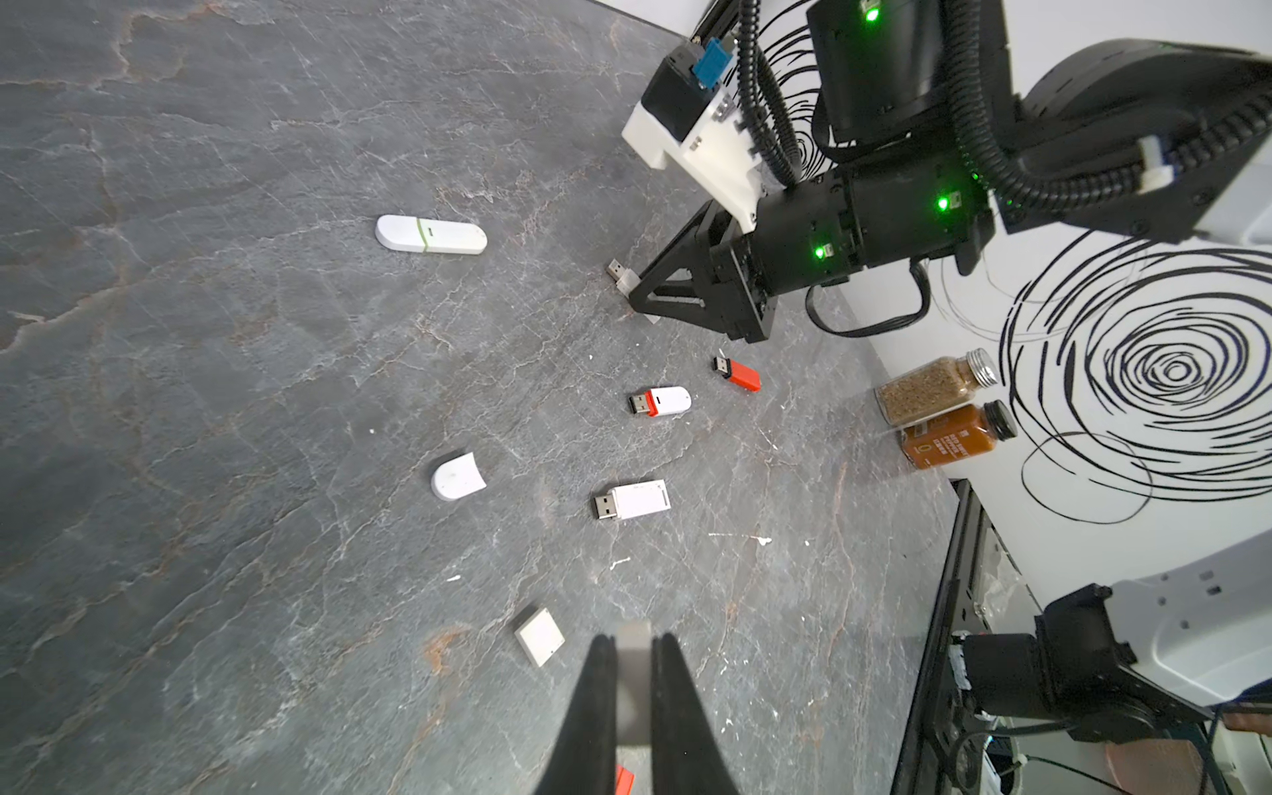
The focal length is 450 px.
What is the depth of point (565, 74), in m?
0.400
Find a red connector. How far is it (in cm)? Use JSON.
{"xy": [739, 373], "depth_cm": 38.2}
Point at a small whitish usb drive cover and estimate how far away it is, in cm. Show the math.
Location: (404, 233)
Edges: (376, 230), (486, 242)
Size in pixels = sqrt((486 - 376)^2 + (242 - 230)^2) = 111 px
Real size ≈ 5.9 cm
Depth = focal length * real size / size in pixels = 450 * 5.9 / 111 = 23.9 cm
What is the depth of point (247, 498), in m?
0.166
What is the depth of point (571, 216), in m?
0.335
